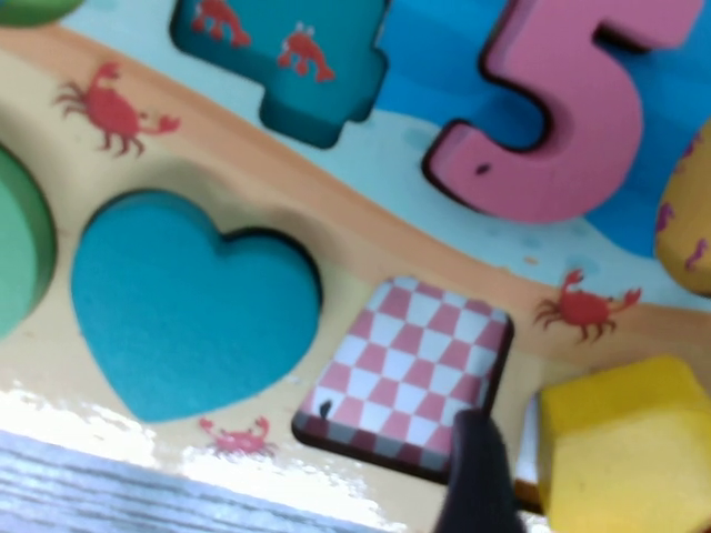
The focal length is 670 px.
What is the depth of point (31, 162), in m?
0.089
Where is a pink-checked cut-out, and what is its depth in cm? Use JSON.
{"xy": [420, 355], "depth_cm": 10.8}
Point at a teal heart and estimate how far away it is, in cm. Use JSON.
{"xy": [198, 317], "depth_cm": 9.2}
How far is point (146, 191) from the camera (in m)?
0.091
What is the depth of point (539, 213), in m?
0.092
